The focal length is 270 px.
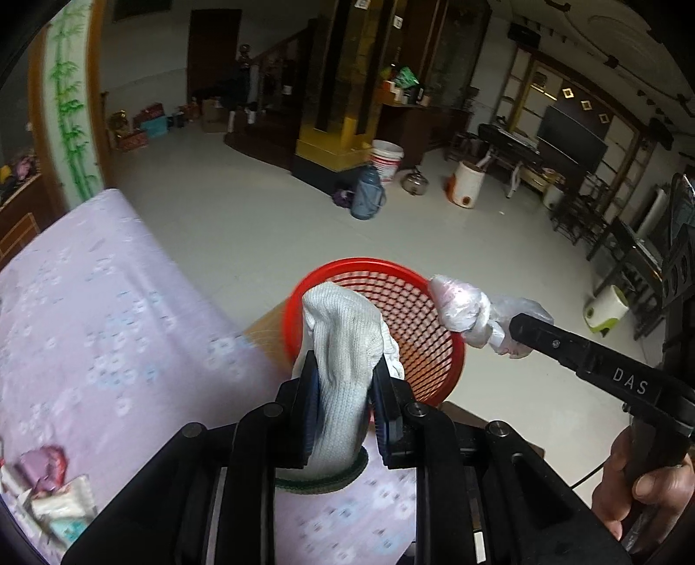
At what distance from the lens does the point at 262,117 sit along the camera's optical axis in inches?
100.22

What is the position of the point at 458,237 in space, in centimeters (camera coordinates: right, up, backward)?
(87.2, 39.9, -191.7)

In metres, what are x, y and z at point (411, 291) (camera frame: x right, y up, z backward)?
(0.089, -0.003, -0.357)

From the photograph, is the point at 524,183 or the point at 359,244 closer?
the point at 359,244

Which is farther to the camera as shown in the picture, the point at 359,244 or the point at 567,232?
the point at 567,232

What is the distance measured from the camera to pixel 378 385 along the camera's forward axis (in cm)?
9.2

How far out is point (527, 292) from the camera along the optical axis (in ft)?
5.429

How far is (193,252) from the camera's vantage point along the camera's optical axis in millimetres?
1381

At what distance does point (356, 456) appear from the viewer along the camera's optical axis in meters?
0.096

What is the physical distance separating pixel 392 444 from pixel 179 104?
5038 mm

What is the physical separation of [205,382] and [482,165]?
3.726 meters

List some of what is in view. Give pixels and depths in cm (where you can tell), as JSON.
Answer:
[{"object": "white knitted glove", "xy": [343, 343], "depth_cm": 10.3}, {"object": "red mesh basket", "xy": [404, 278]}, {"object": "blue flask", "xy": [366, 195], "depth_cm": 167.4}, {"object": "plastic bag", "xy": [465, 306], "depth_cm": 15.9}, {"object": "purple flowered cloth", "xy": [96, 313]}, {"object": "white bucket", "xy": [386, 159], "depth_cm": 206.2}]

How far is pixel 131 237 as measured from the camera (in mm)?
353

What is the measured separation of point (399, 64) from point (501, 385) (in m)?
2.433

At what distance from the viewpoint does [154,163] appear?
212.4 centimetres

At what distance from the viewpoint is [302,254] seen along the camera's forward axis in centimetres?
151.1

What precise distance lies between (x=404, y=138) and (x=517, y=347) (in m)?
2.509

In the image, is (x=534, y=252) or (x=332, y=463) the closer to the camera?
(x=332, y=463)
